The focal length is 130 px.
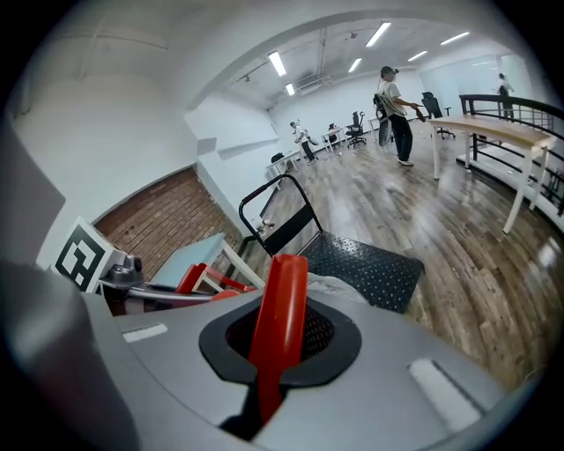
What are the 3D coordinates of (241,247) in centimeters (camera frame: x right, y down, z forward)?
(-63.5, 35.8, 190.4)

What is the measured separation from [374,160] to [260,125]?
148.44 inches

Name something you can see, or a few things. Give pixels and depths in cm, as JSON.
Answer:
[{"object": "cart platform", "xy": [361, 263], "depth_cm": 77.7}]

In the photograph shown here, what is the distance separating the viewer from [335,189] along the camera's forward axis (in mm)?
2102

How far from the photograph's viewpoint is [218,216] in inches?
67.66

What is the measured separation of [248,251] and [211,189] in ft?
3.330

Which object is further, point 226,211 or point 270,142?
point 270,142

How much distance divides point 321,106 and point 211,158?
555.8 cm

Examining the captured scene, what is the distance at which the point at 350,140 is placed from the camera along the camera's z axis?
4.476m

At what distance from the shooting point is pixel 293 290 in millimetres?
62

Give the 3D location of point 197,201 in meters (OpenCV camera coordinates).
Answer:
(-1.071, -0.273, 1.475)

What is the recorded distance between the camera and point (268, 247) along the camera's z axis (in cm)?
89.6

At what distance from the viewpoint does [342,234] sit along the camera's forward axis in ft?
4.208

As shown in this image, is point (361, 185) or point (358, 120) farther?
point (358, 120)

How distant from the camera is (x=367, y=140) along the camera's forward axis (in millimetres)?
3835

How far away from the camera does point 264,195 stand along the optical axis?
9.815 feet

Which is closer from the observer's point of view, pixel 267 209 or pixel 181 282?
pixel 181 282

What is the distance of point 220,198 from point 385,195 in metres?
2.142
